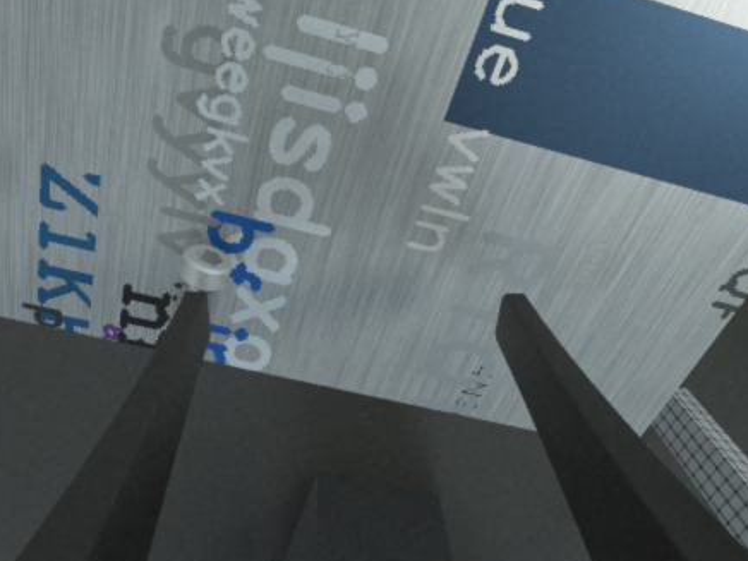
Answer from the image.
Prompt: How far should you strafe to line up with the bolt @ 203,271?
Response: 4 cm left

